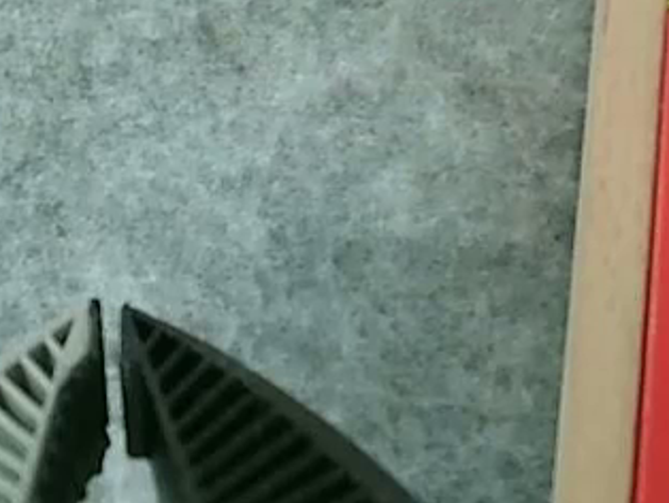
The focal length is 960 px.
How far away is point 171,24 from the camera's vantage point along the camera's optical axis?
7.47 inches

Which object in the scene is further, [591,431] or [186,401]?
[591,431]

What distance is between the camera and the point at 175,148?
0.602 ft

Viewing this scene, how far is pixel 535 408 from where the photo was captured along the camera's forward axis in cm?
16.9

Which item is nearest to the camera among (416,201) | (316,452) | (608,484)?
(316,452)

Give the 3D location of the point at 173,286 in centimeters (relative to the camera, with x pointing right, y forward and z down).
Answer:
(-3.0, 17.7, 0.7)

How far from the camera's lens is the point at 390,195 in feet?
0.586

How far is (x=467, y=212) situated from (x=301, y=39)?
47 millimetres

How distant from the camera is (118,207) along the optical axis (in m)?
0.181

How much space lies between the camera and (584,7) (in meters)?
0.184

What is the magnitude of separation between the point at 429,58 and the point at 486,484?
3.04 inches

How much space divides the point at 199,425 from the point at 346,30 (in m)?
0.103

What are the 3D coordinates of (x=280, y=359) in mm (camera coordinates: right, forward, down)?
(-10, 173, 19)

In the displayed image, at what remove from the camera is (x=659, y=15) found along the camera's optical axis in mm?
174

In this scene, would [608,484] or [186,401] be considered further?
[608,484]

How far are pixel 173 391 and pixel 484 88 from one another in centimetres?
9.4

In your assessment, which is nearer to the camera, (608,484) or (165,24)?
(608,484)

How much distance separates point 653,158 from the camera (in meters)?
0.168

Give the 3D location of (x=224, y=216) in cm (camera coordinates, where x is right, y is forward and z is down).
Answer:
(-2.1, 18.0, -0.7)

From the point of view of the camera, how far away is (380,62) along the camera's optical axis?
0.184 m

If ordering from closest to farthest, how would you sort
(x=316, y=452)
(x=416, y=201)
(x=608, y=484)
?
(x=316, y=452) < (x=608, y=484) < (x=416, y=201)

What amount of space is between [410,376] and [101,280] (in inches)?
2.34

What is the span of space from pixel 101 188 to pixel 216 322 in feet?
0.116
